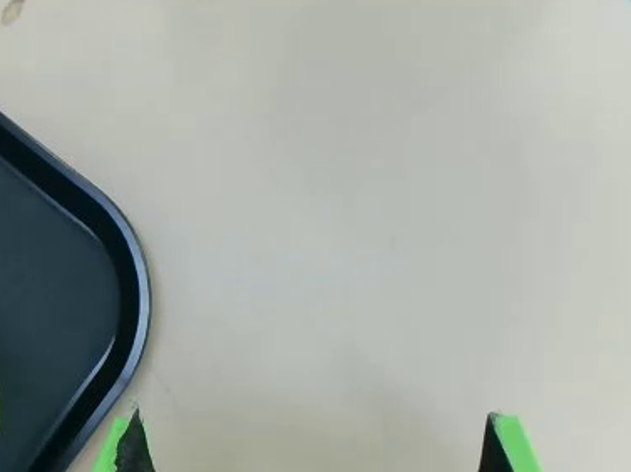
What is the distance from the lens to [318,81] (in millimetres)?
274

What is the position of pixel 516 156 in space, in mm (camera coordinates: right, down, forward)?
(97, -39, 281)

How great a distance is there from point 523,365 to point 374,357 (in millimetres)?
70

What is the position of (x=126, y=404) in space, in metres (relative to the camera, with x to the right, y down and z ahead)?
(-0.078, 0.069, 0.235)

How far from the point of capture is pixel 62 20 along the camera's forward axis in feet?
0.87

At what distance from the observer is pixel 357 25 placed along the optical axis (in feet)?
0.93

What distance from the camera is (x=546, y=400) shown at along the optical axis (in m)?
0.26

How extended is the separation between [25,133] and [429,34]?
195mm

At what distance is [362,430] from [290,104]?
146mm

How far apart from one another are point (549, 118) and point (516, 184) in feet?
0.14

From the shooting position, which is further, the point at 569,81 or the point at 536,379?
the point at 569,81

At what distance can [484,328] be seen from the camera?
0.857 feet

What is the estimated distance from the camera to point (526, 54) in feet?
0.97

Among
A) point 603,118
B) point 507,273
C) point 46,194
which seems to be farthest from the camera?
point 603,118

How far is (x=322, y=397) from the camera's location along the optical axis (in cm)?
24.6

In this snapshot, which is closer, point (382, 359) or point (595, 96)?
point (382, 359)

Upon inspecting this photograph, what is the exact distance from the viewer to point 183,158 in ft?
0.85

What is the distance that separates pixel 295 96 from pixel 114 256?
4.22 inches

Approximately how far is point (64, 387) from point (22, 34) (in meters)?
0.17

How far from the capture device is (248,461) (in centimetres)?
23.7

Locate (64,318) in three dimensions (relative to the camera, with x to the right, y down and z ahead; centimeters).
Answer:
(-10.3, 3.3, 23.4)

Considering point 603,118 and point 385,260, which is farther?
point 603,118

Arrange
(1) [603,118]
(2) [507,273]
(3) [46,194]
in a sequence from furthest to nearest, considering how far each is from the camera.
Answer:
1. (1) [603,118]
2. (2) [507,273]
3. (3) [46,194]
